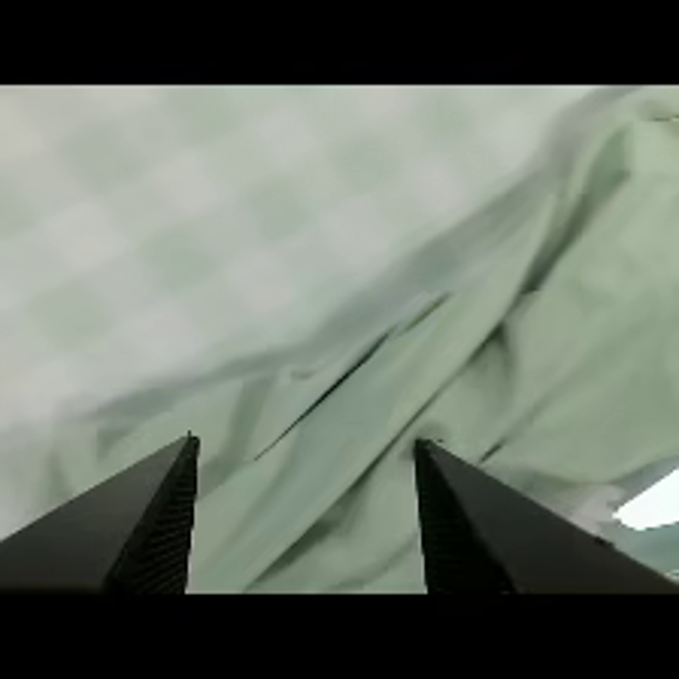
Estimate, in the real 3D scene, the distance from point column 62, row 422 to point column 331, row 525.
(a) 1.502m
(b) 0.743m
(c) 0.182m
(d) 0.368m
(c) 0.182m
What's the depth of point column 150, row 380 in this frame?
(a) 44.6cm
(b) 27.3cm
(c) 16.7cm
(a) 44.6cm
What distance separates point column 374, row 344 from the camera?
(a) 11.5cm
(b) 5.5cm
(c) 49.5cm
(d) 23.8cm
(c) 49.5cm
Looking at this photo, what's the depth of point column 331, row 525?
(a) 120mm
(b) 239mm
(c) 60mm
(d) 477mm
(d) 477mm
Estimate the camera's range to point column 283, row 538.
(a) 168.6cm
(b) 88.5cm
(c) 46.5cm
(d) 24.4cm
(c) 46.5cm
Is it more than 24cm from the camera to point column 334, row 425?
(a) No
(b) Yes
(b) Yes
